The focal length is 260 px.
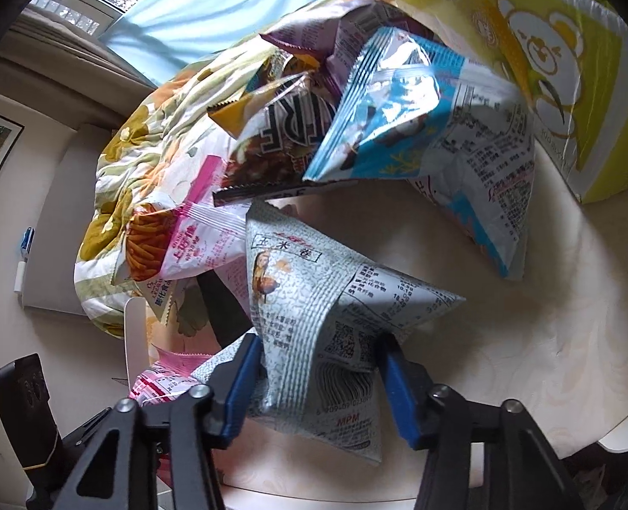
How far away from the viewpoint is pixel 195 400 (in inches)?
2.57

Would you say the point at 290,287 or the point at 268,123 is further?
the point at 268,123

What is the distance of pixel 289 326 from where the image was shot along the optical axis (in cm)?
8.9

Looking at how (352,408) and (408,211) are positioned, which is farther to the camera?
(408,211)

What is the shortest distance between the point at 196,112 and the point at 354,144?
0.92m

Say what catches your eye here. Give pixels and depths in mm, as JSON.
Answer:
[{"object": "grey bag", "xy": [317, 307], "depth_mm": 89}]

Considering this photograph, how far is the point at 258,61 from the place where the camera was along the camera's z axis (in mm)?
657

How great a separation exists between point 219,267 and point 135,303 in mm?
180

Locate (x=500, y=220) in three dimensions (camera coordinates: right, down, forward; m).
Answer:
(0.083, -0.017, 0.094)

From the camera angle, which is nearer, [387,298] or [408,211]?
[387,298]

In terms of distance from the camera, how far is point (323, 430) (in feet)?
0.29

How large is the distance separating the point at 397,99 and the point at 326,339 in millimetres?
100

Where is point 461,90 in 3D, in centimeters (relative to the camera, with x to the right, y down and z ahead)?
(5.6, -6.5, 7.4)

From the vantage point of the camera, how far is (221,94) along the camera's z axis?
2.324 feet

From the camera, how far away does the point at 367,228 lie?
16.1cm

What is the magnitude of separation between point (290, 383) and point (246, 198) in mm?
94

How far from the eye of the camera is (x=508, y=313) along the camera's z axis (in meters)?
0.10

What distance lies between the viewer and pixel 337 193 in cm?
17.9
